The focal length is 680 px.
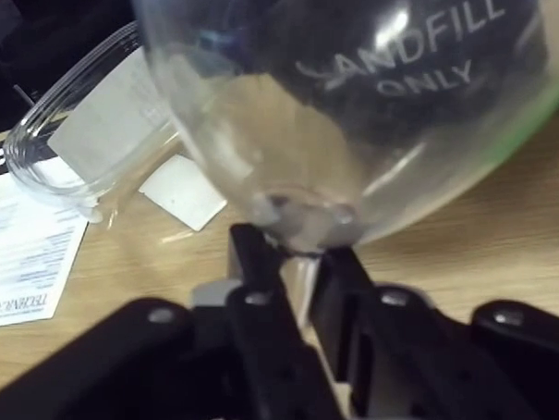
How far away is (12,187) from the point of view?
71.5 cm

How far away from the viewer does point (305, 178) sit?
0.440ft

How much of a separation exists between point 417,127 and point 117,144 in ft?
1.58

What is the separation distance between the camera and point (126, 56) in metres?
0.60

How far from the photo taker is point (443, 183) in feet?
0.45

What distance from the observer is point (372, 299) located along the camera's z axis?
13.4 cm

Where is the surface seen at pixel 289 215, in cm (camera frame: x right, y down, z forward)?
(0.2, 0.1, 14.1)

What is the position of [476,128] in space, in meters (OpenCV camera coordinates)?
(0.035, -0.015, 0.128)

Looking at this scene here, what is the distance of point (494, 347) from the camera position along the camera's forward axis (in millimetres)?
124

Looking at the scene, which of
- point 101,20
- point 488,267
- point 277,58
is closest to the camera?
point 277,58

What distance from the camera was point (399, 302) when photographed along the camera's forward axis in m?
0.13

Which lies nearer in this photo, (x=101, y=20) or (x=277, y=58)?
(x=277, y=58)

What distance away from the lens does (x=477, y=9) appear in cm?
11.4

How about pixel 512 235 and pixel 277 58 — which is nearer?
pixel 277 58

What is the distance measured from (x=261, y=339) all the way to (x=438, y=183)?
50mm

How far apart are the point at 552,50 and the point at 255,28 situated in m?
0.05

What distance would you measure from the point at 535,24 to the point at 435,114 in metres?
0.02

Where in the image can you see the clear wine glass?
(392, 84)
